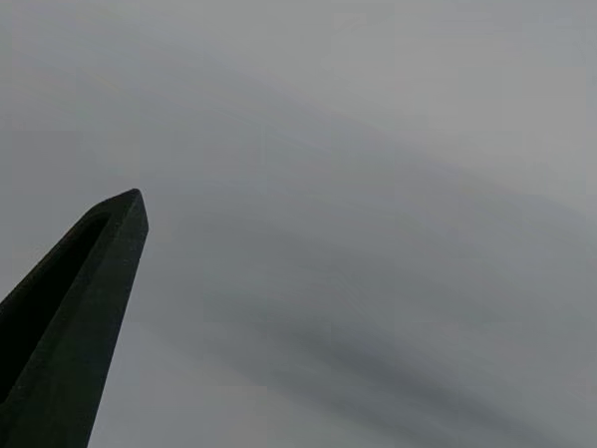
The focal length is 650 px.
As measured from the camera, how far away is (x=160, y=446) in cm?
25.3

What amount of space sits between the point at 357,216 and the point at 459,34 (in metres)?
0.075

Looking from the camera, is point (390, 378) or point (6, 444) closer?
point (6, 444)

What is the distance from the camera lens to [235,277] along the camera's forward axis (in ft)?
0.805

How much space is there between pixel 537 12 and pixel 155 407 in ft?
0.673

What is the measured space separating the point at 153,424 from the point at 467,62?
0.595ft

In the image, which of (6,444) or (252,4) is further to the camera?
(252,4)

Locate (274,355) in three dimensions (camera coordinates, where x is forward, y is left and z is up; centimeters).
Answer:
(24.4, 0.9, -5.0)

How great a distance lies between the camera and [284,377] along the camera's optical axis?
0.244 metres

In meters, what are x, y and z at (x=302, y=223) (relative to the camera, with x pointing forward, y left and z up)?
(0.240, -0.002, 0.000)

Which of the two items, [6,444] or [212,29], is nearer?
[6,444]

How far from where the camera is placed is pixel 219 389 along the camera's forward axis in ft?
0.815

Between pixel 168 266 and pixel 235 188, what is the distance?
40 millimetres

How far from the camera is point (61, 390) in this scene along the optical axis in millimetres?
89

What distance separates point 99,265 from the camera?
0.103 meters

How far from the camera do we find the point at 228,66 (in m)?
0.242

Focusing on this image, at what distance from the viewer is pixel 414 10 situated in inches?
9.17

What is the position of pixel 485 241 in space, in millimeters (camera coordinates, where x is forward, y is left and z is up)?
(231, -68, -7)

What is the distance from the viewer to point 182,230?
247 mm

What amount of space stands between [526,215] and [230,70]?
121mm

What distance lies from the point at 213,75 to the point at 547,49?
4.79 inches
